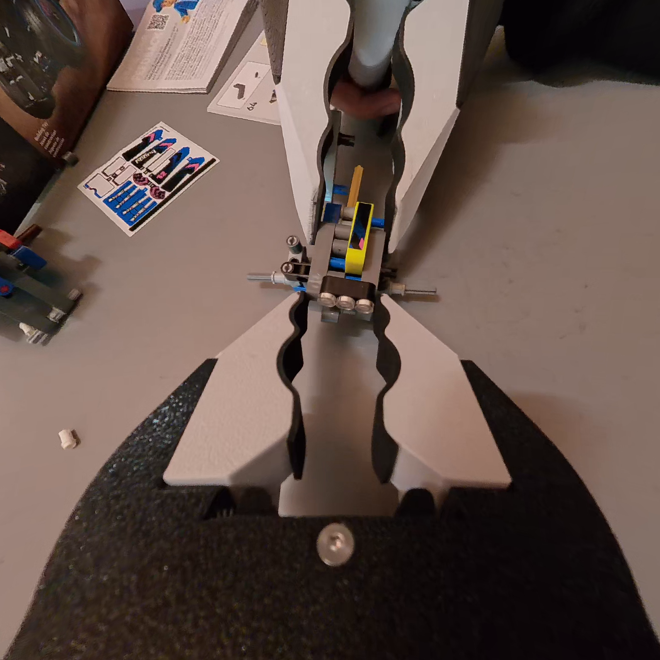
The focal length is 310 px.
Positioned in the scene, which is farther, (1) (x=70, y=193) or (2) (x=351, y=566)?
(1) (x=70, y=193)

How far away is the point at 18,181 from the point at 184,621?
1.023ft

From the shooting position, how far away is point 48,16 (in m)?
0.240

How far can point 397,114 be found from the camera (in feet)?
0.725

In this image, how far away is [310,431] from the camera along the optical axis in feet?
0.502

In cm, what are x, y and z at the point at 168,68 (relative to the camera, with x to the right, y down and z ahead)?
(-14.3, -23.3, 28.3)

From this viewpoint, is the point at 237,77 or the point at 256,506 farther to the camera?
the point at 237,77

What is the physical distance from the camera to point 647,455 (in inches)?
4.99

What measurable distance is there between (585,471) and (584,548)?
103mm

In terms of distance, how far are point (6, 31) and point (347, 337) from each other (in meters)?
0.308

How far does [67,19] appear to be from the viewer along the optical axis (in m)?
0.253

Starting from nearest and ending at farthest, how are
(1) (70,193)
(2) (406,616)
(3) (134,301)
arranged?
(2) (406,616) < (3) (134,301) < (1) (70,193)

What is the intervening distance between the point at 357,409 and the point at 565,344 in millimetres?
106

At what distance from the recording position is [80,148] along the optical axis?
26.5 centimetres

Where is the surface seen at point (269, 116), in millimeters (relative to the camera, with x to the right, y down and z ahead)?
(-46, -166, 244)

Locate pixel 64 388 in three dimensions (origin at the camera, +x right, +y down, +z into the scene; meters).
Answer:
(-0.152, 0.034, 0.183)

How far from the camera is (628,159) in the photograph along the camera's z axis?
0.180 meters

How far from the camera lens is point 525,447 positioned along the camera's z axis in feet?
0.225

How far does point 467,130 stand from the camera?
20.8 centimetres

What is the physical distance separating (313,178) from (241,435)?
0.110 metres

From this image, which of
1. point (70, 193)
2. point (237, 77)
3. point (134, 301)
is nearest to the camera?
point (134, 301)

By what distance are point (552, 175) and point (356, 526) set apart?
225 millimetres

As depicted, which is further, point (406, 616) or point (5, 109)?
point (5, 109)
